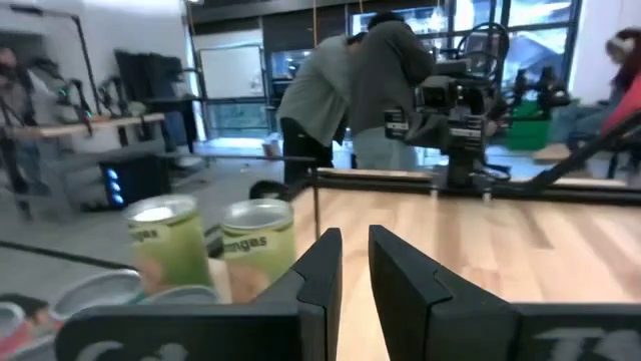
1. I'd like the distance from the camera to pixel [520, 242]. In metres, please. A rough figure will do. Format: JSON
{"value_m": 0.5}
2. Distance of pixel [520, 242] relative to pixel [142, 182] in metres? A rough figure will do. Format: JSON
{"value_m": 3.6}
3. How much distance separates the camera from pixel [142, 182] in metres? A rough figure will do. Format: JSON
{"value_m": 3.4}
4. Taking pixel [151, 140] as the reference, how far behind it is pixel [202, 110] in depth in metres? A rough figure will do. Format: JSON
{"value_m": 1.3}
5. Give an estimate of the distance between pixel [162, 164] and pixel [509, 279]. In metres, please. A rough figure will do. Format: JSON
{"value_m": 3.8}
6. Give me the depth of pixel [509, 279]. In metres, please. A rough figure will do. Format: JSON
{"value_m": 0.4}
